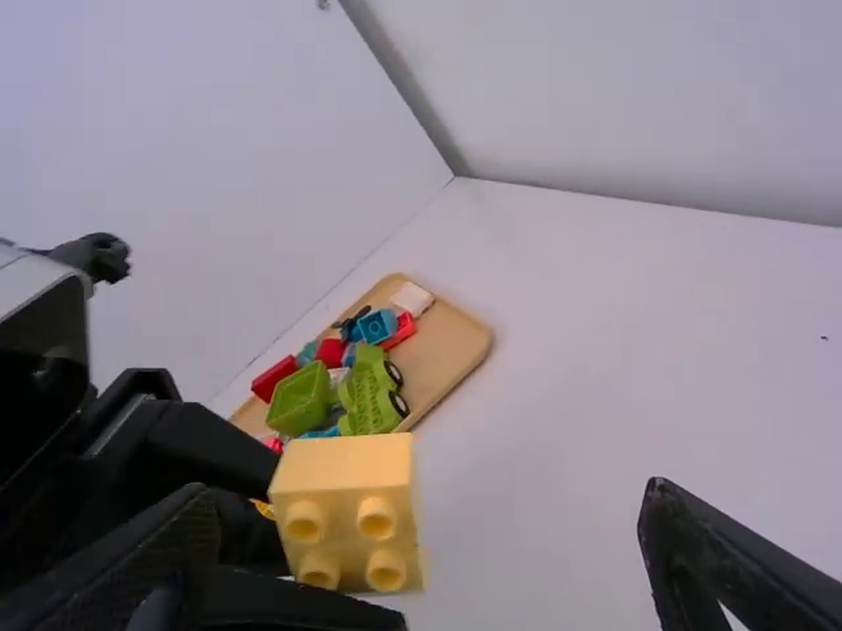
Relative to the gripper's fingertips, what are the x, y and z of the green car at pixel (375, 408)? Camera axes x right, y down, z forward; units meters.
[-0.043, 0.043, 0.371]
